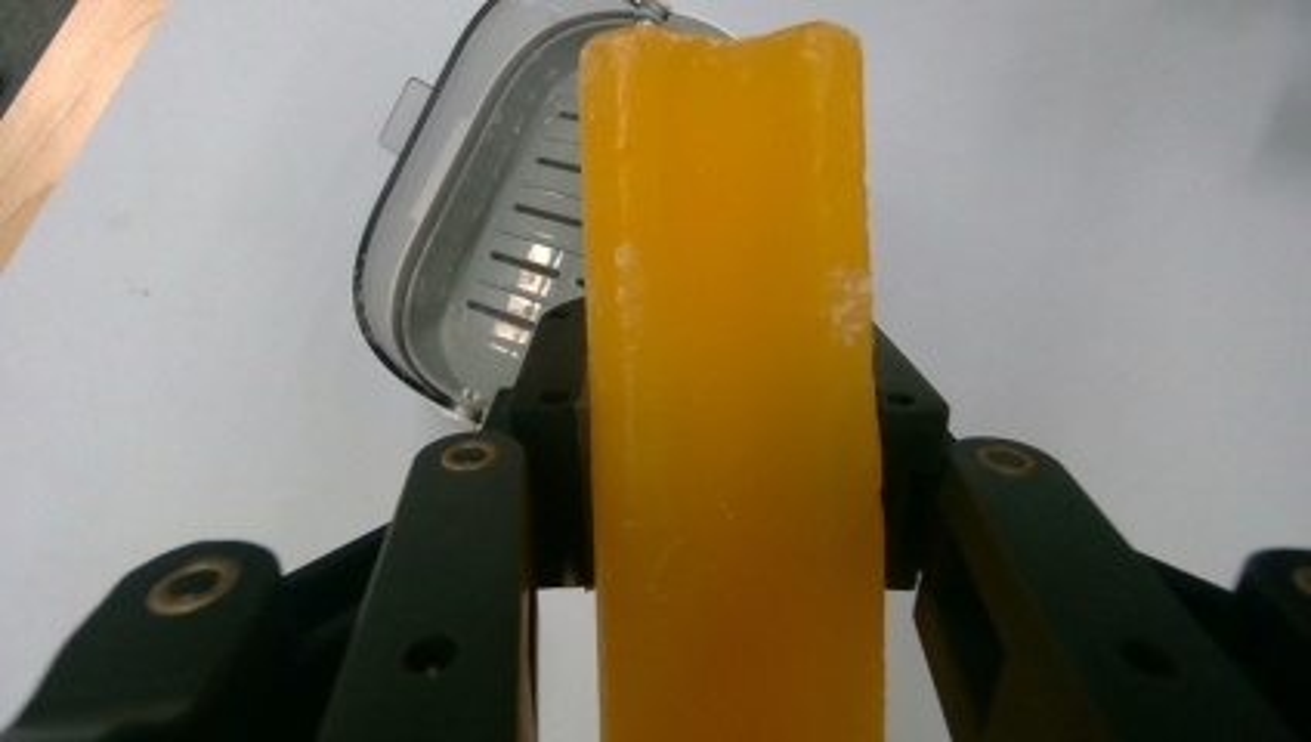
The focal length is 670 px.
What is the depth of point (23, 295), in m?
0.241
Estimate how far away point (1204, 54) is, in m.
0.226
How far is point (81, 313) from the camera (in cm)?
23.8
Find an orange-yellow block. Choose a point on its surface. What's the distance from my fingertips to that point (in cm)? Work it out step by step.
Where the fingertips would meet: at (685, 342), depth ≈ 10.8 cm
Orange-yellow block: at (731, 304), depth ≈ 7.7 cm
Ahead = object depth − fingertip depth = 7.7 − 10.8 = -3.1 cm
Right of the fingertips ≈ 0.4 cm
Down from the fingertips ≈ -0.3 cm
Straight-line distance = √(ahead² + right² + down²) = √((-3.1)² + 0.4² + (-0.3)²) = 3.1 cm
